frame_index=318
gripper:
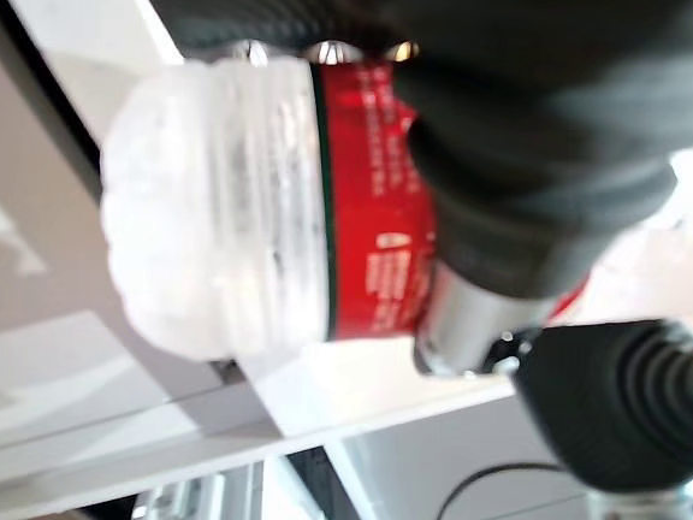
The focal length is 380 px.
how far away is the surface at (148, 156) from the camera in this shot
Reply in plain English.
Along the camera's viewing axis, the surface at (148, 156) is 8.2 centimetres out.
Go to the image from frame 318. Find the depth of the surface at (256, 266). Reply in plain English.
The surface at (256, 266) lies at roughly 8.6 centimetres from the camera.
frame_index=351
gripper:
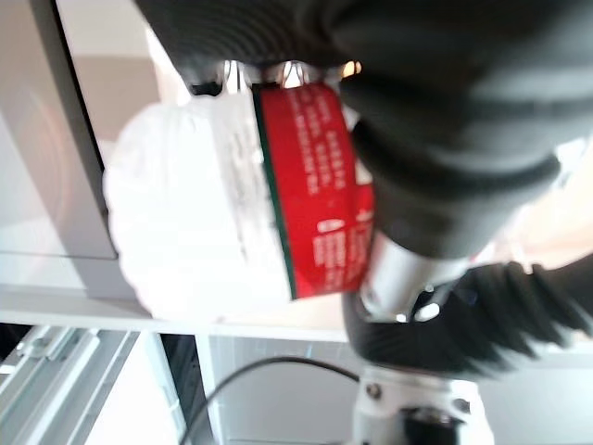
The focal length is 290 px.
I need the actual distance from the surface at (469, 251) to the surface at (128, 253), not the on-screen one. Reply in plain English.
In the real scene, the surface at (469, 251) and the surface at (128, 253) are separated by 8.8 centimetres, point to point.
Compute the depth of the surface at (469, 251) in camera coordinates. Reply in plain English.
Relative to the camera, the surface at (469, 251) sits at a depth of 7.1 centimetres.
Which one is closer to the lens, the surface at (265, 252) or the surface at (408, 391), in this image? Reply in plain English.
Looking at the surface at (265, 252) and the surface at (408, 391), the camera sits closer to the surface at (265, 252).
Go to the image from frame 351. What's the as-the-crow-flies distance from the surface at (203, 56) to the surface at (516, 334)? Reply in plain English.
The distance separating the surface at (203, 56) and the surface at (516, 334) is roughly 13.9 centimetres.
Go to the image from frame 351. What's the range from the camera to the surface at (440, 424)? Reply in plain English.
From the lens, the surface at (440, 424) is about 10.5 centimetres away.
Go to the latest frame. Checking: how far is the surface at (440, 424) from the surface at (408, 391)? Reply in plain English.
In the real scene, the surface at (440, 424) and the surface at (408, 391) are separated by 1.4 centimetres, point to point.
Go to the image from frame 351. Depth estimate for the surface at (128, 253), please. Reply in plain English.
The camera sees the surface at (128, 253) at a depth of 7.9 centimetres.
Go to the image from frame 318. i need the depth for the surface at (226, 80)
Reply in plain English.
Measured from the camera, the surface at (226, 80) is 8.6 centimetres away.
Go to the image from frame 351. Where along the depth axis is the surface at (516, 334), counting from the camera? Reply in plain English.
Seen from the camera, the surface at (516, 334) lies at a depth of 10.9 centimetres.
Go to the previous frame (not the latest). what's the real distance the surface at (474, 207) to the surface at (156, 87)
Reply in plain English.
The distance of the surface at (474, 207) from the surface at (156, 87) is about 7.3 centimetres.
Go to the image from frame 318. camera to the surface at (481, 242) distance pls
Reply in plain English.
In camera coordinates, the surface at (481, 242) has a depth of 7.0 centimetres.
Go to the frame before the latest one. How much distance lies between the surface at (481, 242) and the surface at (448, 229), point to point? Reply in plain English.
The real-world distance between the surface at (481, 242) and the surface at (448, 229) is approximately 0.7 centimetres.
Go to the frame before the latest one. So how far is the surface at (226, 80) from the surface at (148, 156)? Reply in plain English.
The surface at (226, 80) and the surface at (148, 156) sit about 2.5 centimetres from each other.
